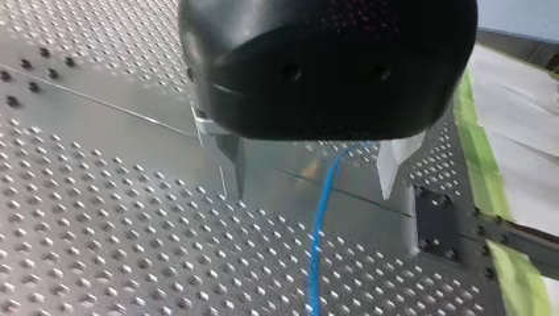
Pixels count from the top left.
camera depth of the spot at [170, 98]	45.9 centimeters
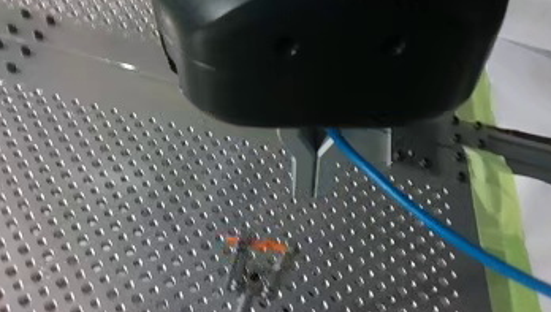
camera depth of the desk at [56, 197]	42.7 centimeters
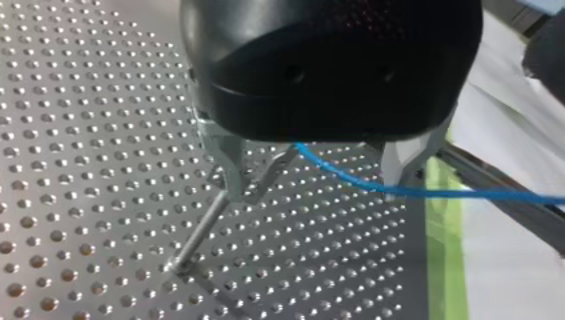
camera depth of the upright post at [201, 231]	25.5 centimeters
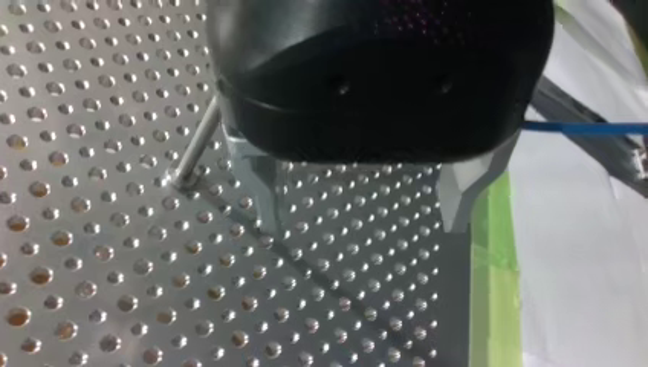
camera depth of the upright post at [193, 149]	24.8 centimeters
